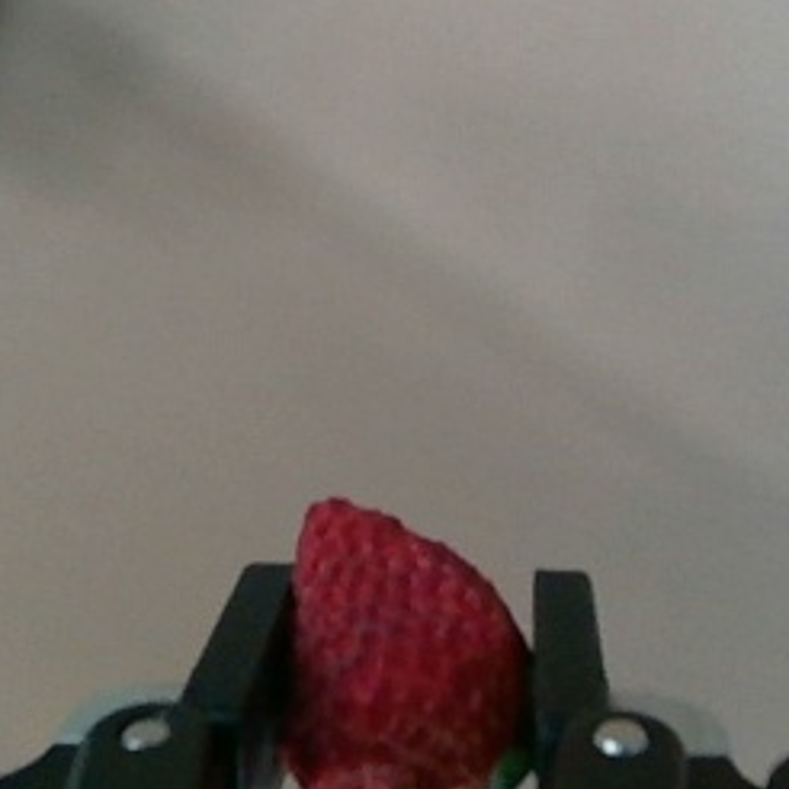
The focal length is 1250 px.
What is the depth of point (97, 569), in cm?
30.0
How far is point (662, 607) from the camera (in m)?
0.31
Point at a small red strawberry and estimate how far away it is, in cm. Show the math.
Position in the image: (412, 659)
Endpoints: (293, 671), (527, 671)
Size in the image = 527 − 293 = 234 px
True size ≈ 2.6 cm
Depth = focal length × true size ÷ size in the image = 1250 × 2.6 ÷ 234 = 13.9 cm
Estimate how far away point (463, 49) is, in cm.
26.8
